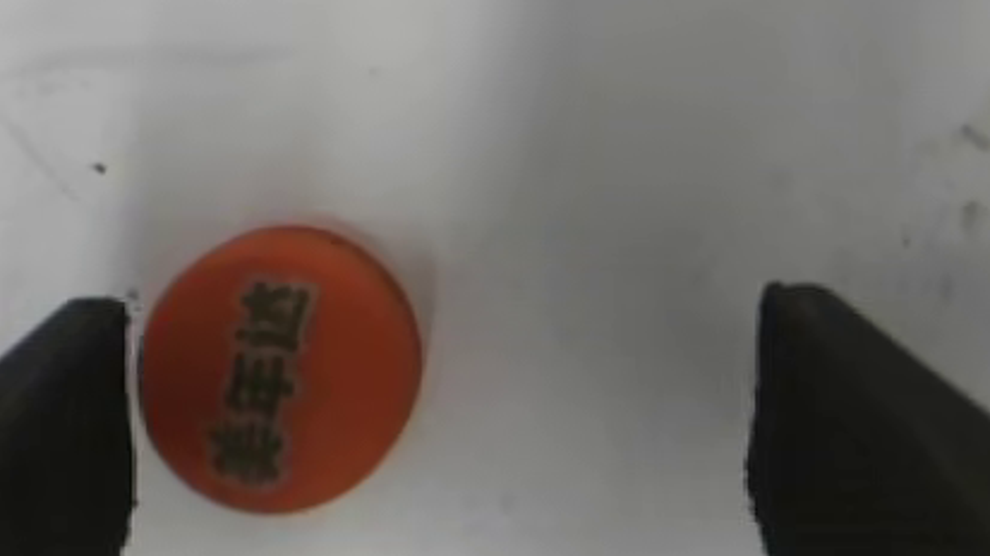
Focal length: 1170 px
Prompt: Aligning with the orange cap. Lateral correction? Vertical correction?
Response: Left: 16 mm and up: 3 mm.

